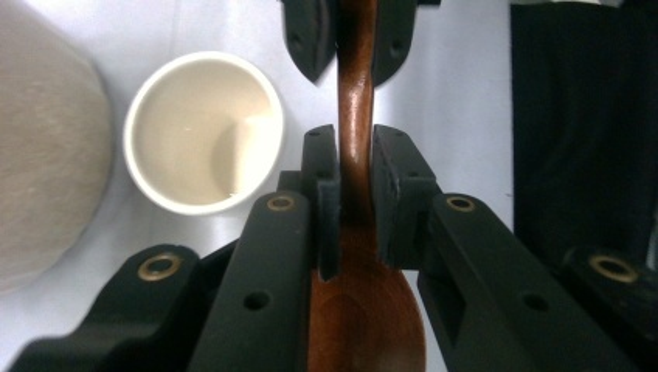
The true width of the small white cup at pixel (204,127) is 0.061 meters.
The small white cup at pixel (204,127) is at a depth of 0.168 meters.
